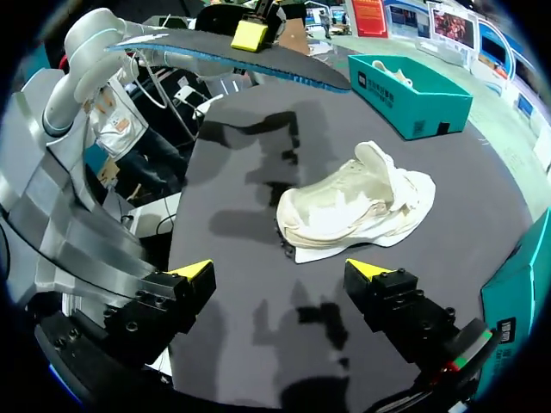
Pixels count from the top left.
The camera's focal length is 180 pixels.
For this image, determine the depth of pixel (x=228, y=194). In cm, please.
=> 40.5
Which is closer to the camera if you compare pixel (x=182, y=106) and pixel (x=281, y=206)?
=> pixel (x=281, y=206)
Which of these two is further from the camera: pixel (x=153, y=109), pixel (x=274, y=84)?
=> pixel (x=153, y=109)
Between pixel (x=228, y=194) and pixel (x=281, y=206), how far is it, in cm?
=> 21.7
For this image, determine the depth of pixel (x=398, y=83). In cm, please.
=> 30.5
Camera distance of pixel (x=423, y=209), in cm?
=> 23.4
